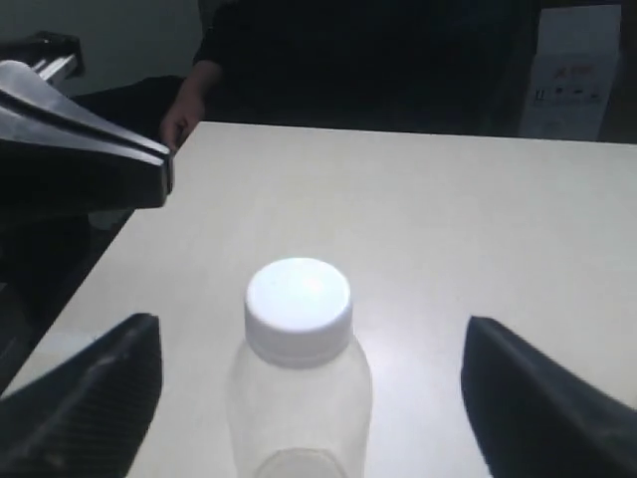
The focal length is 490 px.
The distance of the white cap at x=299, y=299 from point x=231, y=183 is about 15 inches.
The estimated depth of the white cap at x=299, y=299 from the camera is 7 inches.
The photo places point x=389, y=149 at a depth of 23 inches.
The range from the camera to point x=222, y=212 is 19 inches.
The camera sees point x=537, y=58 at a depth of 48 inches.
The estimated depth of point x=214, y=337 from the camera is 14 inches.
